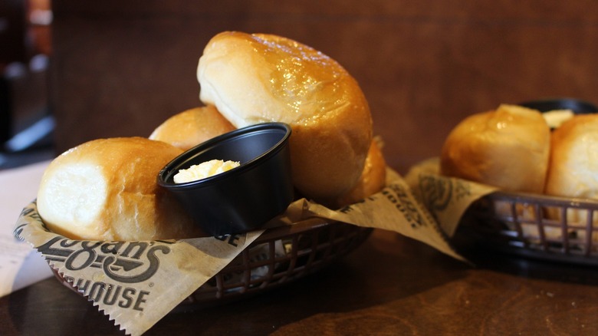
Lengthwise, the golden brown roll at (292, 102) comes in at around 4.0 inches.
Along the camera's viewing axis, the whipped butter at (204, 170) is 14.9 inches out.
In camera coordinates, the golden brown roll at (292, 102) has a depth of 16.3 inches.
